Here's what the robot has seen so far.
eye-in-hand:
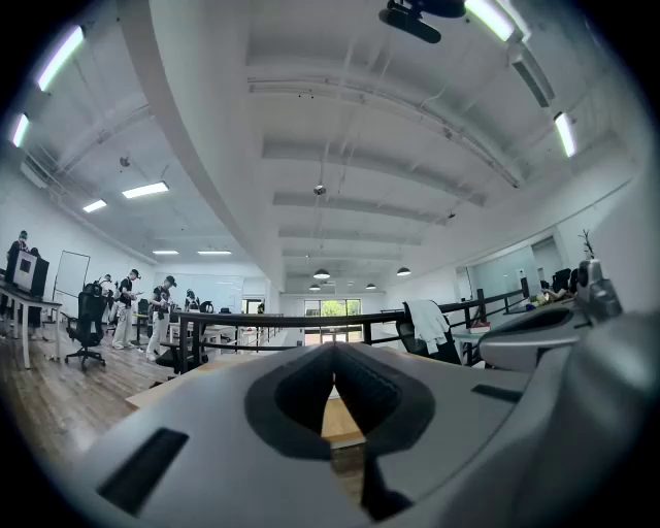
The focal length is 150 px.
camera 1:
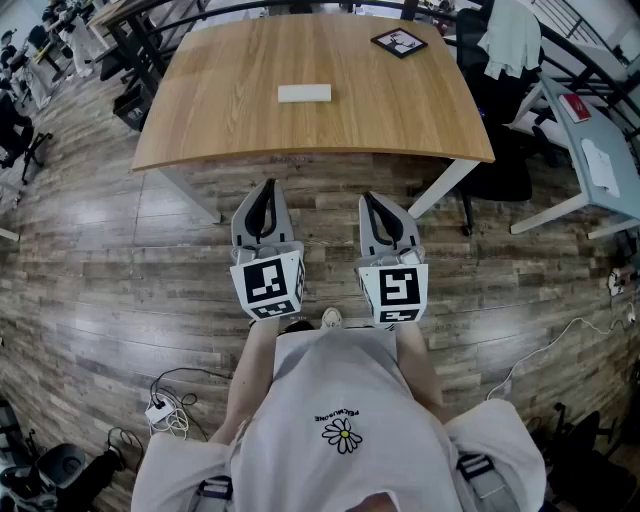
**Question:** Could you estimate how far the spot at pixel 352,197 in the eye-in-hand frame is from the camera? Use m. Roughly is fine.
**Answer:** Measured from the camera, the spot at pixel 352,197 in the eye-in-hand frame is 3.6 m away.

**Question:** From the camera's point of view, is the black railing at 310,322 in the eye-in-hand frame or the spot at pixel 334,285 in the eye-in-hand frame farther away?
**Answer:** Of the spot at pixel 334,285 in the eye-in-hand frame and the black railing at 310,322 in the eye-in-hand frame, the more remote from the camera is the spot at pixel 334,285 in the eye-in-hand frame.

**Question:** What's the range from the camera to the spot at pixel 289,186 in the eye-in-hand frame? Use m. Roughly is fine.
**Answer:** The spot at pixel 289,186 in the eye-in-hand frame has a depth from the camera of 3.2 m.

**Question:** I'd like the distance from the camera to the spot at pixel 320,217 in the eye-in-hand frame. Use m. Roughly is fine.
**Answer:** From the lens, the spot at pixel 320,217 in the eye-in-hand frame is about 4.2 m away.

